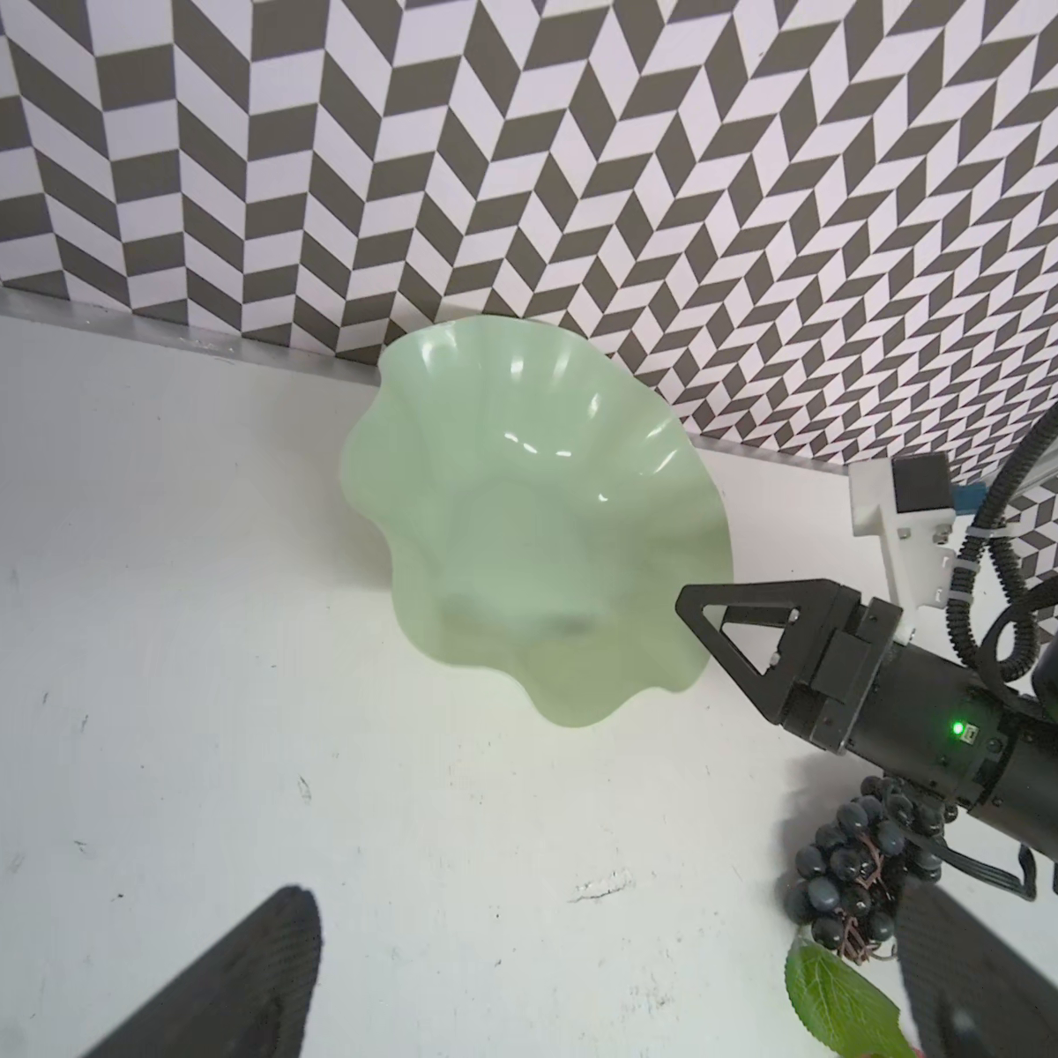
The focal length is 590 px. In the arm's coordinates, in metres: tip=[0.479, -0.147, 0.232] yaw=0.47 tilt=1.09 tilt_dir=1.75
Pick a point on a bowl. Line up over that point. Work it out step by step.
Bowl: pixel (535, 513)
Going straight down, the gripper lands at: (331, 921)
Offset right in the picture: about 0.080 m
Offset up in the picture: about 0.211 m
Picture right, in the arm's axes = (cos(yaw), sin(yaw)) = (cos(0.47), sin(0.47)) = (0.892, 0.453)
Picture up, in the arm's axes = (-sin(yaw), cos(yaw)) = (-0.453, 0.892)
Move = offset right * picture right + offset up * picture up = 0.080 * (0.892, 0.453) + 0.211 * (-0.453, 0.892) = (-0.024, 0.224) m
Goal = tip + move = (0.479, -0.147) + (-0.024, 0.224) = (0.455, 0.077) m
Length of the move = sqrt((-0.024)^2 + 0.224^2) = 0.225 m
Lined up already (within 0.02 m)? 0.225 >= 0.02, so no
